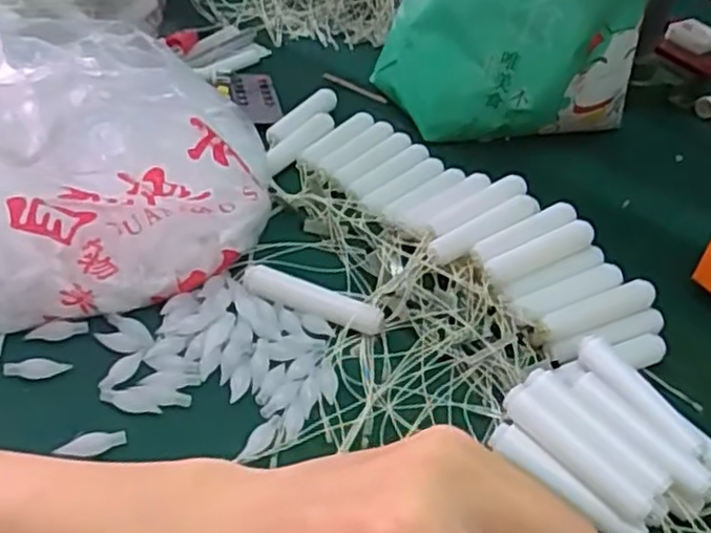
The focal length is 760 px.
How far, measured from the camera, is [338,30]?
0.808 meters

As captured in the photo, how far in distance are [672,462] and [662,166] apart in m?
0.366

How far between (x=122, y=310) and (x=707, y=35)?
653 millimetres

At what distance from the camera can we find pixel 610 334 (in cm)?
47.4

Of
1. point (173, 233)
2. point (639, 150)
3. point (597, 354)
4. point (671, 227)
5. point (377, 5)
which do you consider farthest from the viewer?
point (377, 5)

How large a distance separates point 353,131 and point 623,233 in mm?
234

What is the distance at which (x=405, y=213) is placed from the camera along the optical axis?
1.772 ft

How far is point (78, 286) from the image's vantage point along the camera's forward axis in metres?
0.446

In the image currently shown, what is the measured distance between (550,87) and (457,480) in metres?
0.483

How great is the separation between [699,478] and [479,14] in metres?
0.383

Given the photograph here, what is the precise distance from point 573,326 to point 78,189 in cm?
31.0

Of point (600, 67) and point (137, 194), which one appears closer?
point (137, 194)

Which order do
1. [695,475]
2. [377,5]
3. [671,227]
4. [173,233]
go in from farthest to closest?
[377,5]
[671,227]
[173,233]
[695,475]

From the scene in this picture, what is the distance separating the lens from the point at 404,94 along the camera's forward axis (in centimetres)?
66.9

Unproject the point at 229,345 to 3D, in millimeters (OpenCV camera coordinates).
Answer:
(-74, 46, 448)

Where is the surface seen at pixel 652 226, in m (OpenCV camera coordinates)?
(0.241, -0.033, 0.602)

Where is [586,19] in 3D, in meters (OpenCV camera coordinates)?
(0.171, -0.183, 0.553)

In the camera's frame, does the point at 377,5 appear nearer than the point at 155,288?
No

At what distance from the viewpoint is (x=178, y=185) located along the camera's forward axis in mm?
478

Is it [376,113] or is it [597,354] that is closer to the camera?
[597,354]

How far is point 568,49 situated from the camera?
57.1 centimetres

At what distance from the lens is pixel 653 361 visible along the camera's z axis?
472 mm

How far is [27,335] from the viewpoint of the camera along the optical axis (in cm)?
44.1
